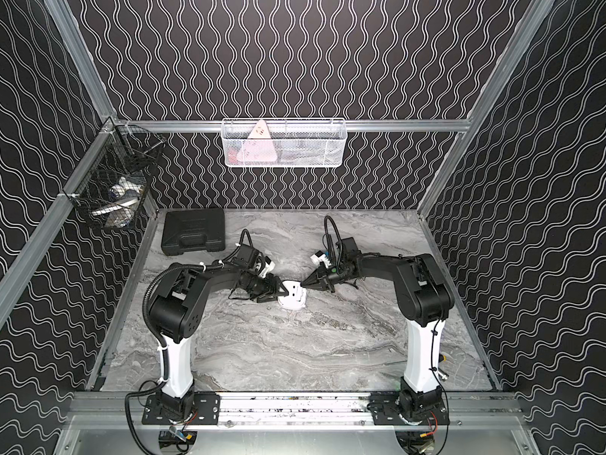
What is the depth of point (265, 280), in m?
0.891
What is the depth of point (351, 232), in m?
1.167
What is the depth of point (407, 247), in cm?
111.2
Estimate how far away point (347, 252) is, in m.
0.881
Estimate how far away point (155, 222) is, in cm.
122.5
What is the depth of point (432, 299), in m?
0.571
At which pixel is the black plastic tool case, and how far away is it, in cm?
(183, 231), 109.2 cm
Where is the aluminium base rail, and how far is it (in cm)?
(237, 409), 77.2 cm
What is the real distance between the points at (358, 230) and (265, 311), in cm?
51.5
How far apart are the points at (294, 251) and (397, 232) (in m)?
0.434
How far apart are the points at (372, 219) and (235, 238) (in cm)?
58.7
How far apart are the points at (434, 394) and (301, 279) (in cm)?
50.1
